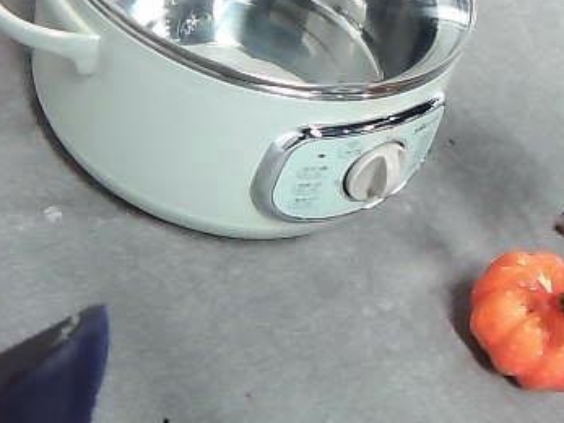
Between pixel 62,43 and pixel 462,309, the nearer to the camera turns out to be pixel 62,43.
From the camera, pixel 376,25 is more distant than pixel 2,296 by ten centimetres.
The distance of pixel 272,95 from pixel 2,296 is about eighteen centimetres.
By my estimate, pixel 358,241 is forty-seven centimetres from the camera.
